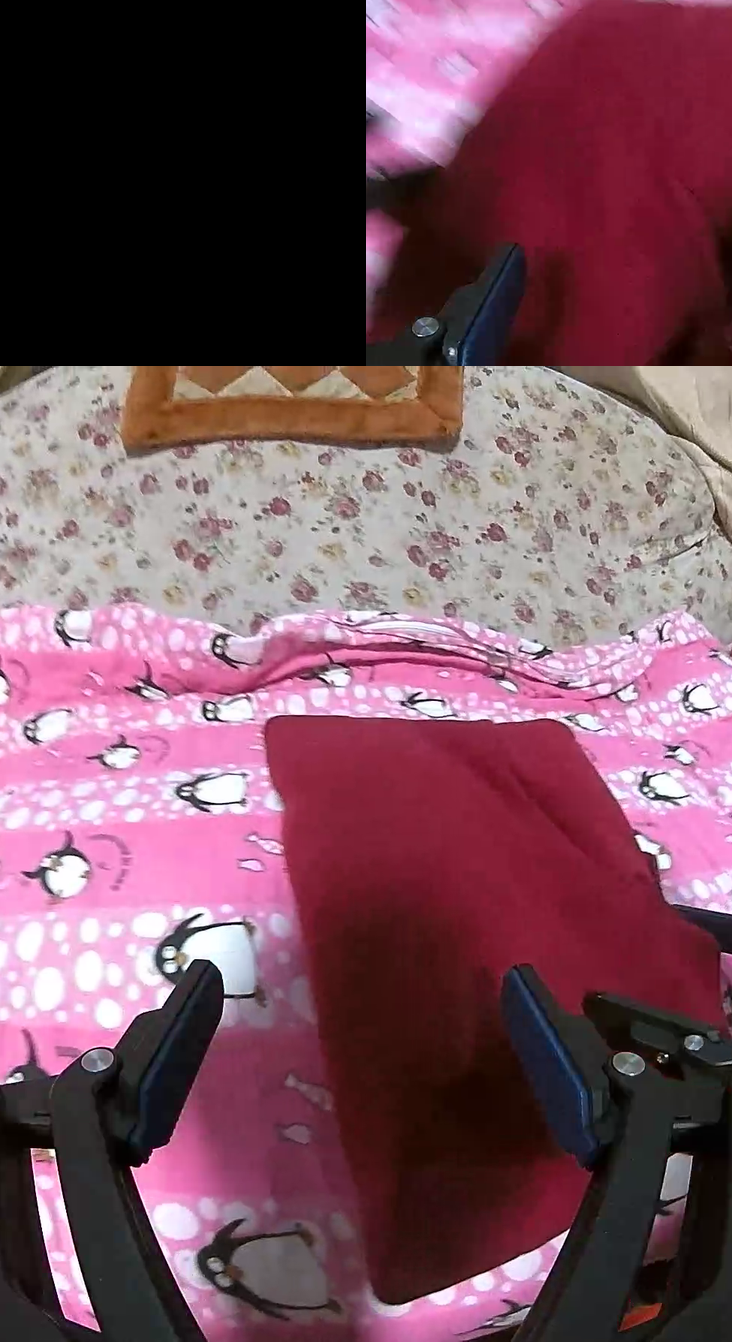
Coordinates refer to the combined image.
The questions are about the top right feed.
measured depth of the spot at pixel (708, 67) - 0.144 metres
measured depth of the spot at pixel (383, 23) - 0.502 metres
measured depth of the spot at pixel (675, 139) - 0.130 metres
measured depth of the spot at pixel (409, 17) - 0.515 metres
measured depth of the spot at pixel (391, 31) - 0.504 metres
